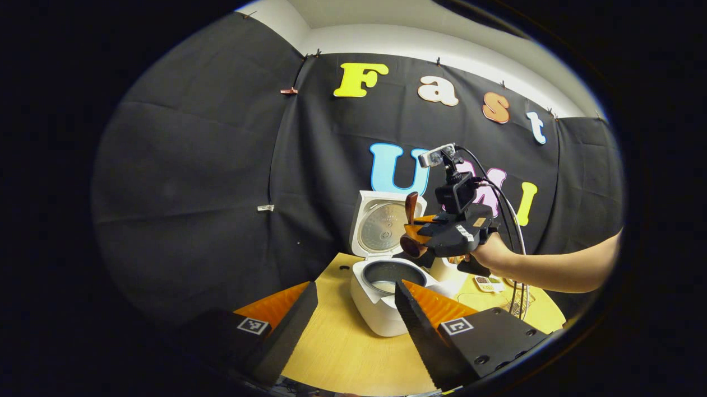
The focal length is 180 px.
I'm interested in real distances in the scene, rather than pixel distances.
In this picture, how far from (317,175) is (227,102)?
0.60 meters

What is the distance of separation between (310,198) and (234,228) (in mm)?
422

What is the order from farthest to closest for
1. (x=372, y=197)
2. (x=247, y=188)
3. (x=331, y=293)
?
(x=247, y=188) → (x=331, y=293) → (x=372, y=197)

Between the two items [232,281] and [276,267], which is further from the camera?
[276,267]

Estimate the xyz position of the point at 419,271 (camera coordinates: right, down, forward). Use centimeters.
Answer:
(21.2, 26.6, 50.8)

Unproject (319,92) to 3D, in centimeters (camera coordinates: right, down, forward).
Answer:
(-19.1, -67.6, 83.1)

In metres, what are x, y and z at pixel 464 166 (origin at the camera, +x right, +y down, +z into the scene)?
(0.567, -0.192, 0.779)

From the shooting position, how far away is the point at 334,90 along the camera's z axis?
0.82m

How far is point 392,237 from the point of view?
578 millimetres

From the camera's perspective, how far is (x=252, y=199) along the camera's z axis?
29.35 inches

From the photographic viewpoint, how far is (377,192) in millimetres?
503

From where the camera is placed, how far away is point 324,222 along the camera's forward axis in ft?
3.05

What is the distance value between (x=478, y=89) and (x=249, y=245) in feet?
5.28

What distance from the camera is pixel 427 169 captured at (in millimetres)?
815

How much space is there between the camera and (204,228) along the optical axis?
500mm

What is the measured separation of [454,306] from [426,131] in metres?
0.90

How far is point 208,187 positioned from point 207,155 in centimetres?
13.4

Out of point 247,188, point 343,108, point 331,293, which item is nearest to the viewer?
point 331,293

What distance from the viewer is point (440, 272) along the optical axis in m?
0.58

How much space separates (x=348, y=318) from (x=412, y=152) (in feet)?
2.73

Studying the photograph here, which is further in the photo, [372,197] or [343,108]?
[343,108]

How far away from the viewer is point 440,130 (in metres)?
0.78

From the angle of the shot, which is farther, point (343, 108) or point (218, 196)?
point (343, 108)
